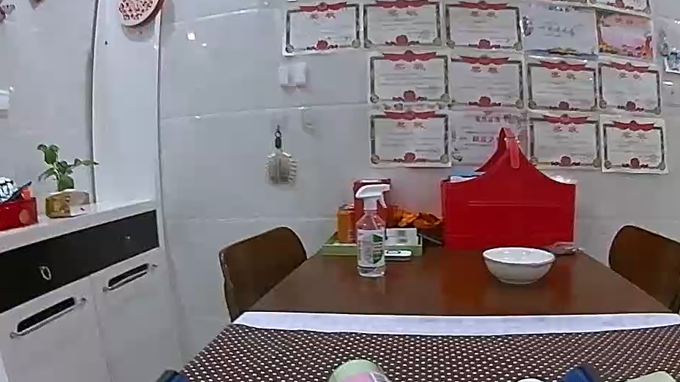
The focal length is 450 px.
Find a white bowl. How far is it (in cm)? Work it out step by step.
Pixel: (515, 266)
Edges: (486, 265), (552, 265)
Size in pixels = 552 - 486 = 66 px
True size ≈ 15.1 cm
Distance = focal length · true size / size in pixels = 450 · 15.1 / 66 = 103.0 cm
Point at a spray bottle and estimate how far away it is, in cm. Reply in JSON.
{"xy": [369, 229], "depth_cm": 106.8}
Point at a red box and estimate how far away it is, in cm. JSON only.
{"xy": [515, 207], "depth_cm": 132.2}
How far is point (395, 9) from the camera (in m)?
1.427
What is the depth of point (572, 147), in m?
1.455
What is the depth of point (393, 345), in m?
0.679
